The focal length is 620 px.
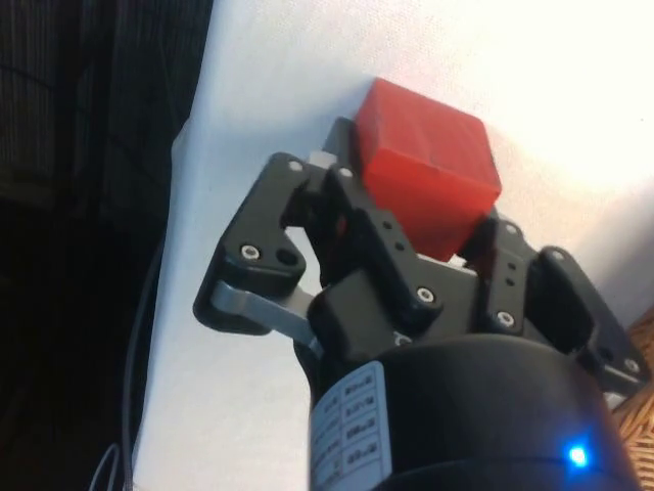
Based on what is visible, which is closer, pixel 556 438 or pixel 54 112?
pixel 556 438

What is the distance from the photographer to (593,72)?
0.24 meters

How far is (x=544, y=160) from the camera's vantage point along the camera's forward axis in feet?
0.88

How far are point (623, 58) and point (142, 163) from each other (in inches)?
41.80

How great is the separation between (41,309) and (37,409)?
22.1 centimetres

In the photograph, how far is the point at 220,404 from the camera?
40.3 cm

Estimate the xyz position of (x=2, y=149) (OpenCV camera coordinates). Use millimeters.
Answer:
(-619, -203, 1189)

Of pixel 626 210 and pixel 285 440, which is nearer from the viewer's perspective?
pixel 626 210

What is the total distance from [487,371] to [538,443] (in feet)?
0.05

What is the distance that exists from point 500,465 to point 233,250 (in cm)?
7.9

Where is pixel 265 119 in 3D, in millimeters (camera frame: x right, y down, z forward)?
(-27, -57, 260)

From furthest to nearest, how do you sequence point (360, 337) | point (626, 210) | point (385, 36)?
point (626, 210) > point (385, 36) > point (360, 337)

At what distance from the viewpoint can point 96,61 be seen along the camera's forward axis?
1.02 m

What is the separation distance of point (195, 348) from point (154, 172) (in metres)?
0.90

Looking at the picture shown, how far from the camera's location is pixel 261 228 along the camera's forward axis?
161 mm

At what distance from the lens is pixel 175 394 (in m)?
0.40

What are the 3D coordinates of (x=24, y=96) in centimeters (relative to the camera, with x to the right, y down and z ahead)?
(-53.4, -28.0, 109.8)

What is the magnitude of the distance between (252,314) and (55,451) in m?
1.08

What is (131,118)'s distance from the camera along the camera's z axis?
1112 millimetres

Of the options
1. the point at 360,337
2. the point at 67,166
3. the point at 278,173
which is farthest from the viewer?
the point at 67,166

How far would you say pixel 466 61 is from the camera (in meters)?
0.24

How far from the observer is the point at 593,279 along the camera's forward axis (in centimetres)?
31.3
